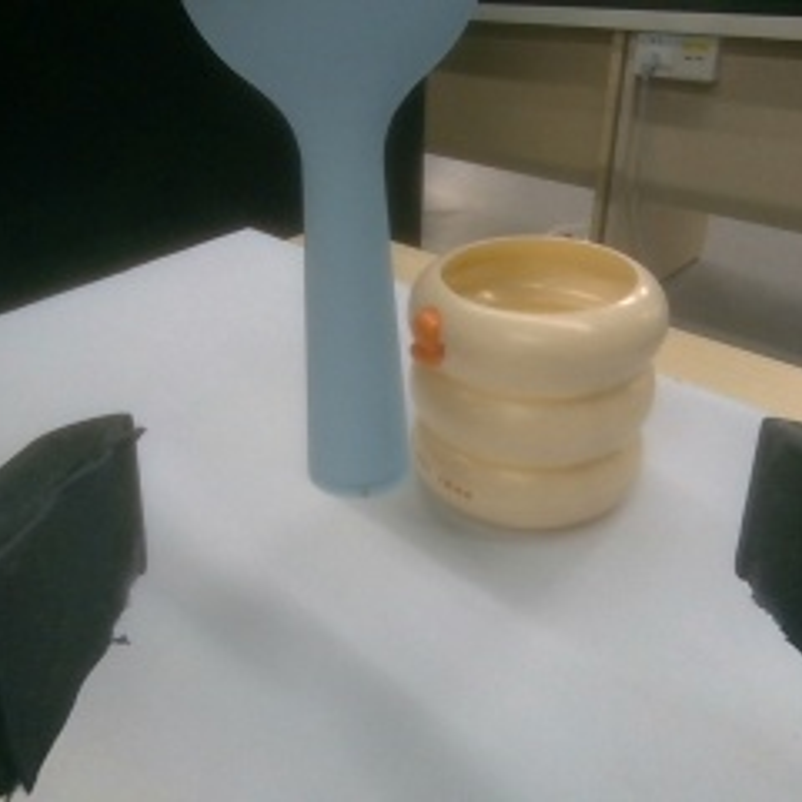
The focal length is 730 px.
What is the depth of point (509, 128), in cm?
177.8
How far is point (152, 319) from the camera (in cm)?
50.0
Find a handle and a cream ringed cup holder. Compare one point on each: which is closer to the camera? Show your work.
Handle: pixel (355, 285), depth ≈ 18.1 cm
Cream ringed cup holder: pixel (532, 382), depth ≈ 26.1 cm
Depths: 18.1 < 26.1
Closer to the camera: handle
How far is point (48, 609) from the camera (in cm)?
7.1
